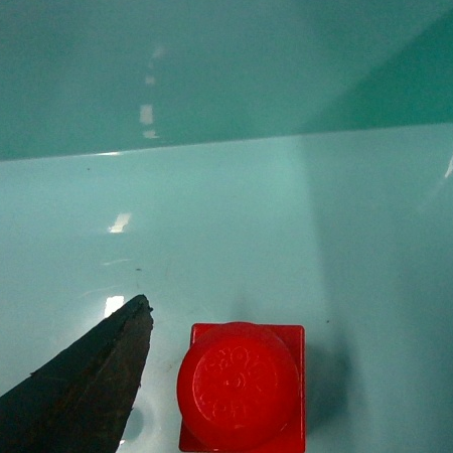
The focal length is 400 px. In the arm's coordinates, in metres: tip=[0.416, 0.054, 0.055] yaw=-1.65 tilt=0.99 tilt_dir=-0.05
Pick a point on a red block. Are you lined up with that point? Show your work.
Red block: at (240, 383)
Where the gripper would land, going straight down: (313, 344)
Gap right in the picture ≈ -0.017 m
Gap up in the picture ≈ -0.017 m
Picture right, in the arm's axes = (cos(yaw), sin(yaw)) = (cos(-1.65), sin(-1.65)) = (-0.079, -0.997)
Picture up, in the arm's axes = (-sin(yaw), cos(yaw)) = (0.997, -0.079)
Move = gap right * picture right + gap up * picture up = -0.017 * (-0.079, -0.997) + (-0.017) * (0.997, -0.079) = (-0.016, 0.018) m
Goal = tip + move = (0.416, 0.054) + (-0.016, 0.018) = (0.400, 0.072) m
Distance to move = sqrt((-0.016)^2 + 0.018^2) = 0.024 m
Lined up (within 0.02 m)? 0.024 >= 0.02, so no
